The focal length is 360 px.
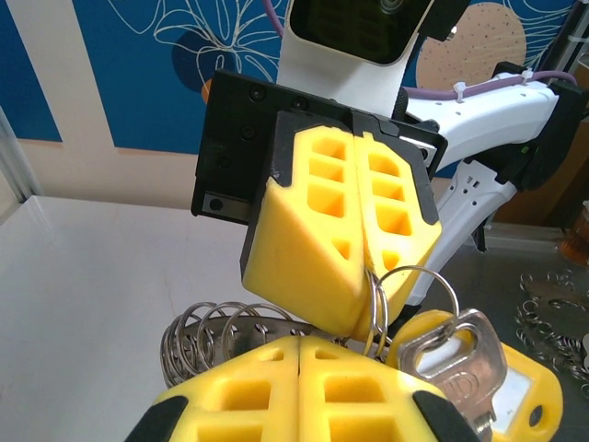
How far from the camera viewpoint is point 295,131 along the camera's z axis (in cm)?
11.2

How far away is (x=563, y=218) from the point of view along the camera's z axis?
2.924ft

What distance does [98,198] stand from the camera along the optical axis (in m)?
0.843

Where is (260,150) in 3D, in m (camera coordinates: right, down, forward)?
(-0.014, -0.028, 0.143)

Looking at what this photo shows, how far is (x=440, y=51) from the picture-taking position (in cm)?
58.9

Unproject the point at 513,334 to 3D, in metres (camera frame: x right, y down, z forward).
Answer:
(0.373, 0.195, 0.611)

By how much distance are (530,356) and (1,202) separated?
1066 mm

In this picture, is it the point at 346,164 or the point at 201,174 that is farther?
the point at 201,174

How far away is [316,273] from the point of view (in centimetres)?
8.6

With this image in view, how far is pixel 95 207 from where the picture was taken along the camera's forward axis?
79.6 centimetres

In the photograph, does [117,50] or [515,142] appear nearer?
[515,142]

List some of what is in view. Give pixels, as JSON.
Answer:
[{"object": "tag", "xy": [534, 389]}]

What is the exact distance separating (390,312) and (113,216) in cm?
80.5

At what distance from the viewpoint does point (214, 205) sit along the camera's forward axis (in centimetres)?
16.1

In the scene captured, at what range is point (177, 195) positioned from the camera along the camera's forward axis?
32.22 inches

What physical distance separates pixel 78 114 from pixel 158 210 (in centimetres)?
24.3

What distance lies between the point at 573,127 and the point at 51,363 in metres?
0.734

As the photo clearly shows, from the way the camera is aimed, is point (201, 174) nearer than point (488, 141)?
Yes
